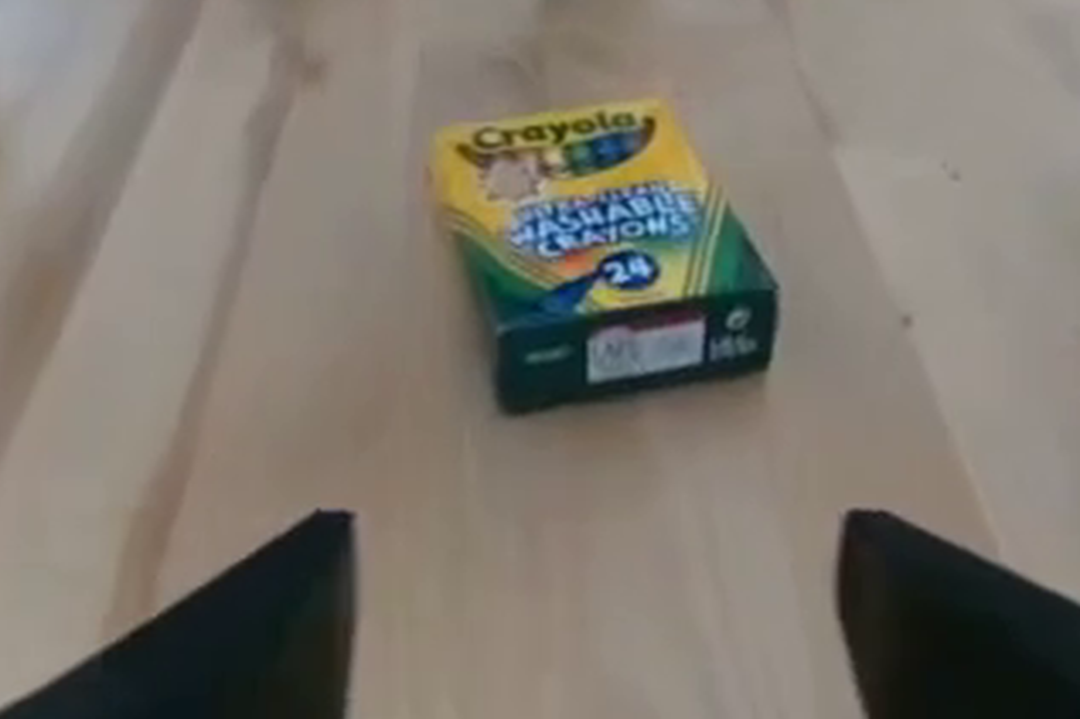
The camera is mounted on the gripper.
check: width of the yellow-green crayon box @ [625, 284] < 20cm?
Yes
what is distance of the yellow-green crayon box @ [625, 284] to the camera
272mm
